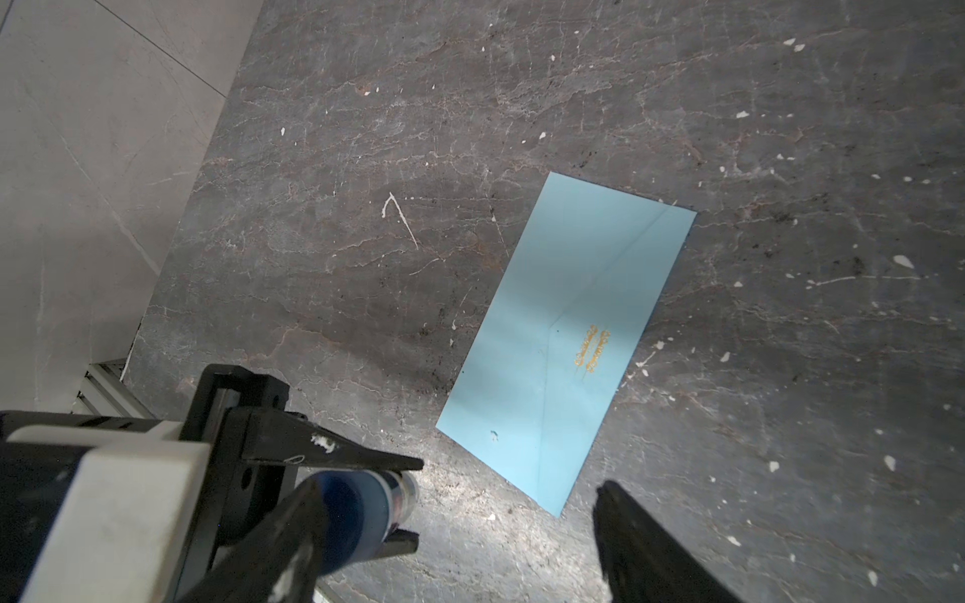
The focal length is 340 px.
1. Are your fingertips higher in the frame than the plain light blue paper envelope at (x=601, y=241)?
no
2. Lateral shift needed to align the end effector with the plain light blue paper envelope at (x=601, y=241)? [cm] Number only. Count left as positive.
-10.9
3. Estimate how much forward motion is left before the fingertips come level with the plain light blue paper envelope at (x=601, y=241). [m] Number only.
0.184
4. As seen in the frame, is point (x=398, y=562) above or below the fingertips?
below
